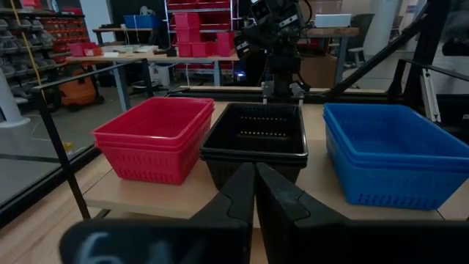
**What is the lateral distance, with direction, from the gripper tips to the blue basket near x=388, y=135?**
Right 224 millimeters.

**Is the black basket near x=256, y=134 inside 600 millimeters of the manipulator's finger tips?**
Yes.

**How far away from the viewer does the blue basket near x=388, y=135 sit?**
Roughly 362 millimeters.

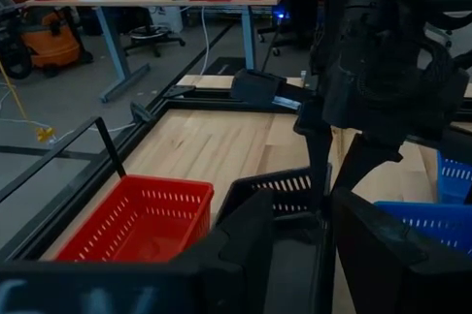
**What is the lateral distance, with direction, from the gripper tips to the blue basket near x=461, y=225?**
Right 175 millimeters.

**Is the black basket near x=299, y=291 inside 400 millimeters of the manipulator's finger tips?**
Yes.

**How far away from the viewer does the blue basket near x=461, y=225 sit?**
Roughly 317 millimeters.

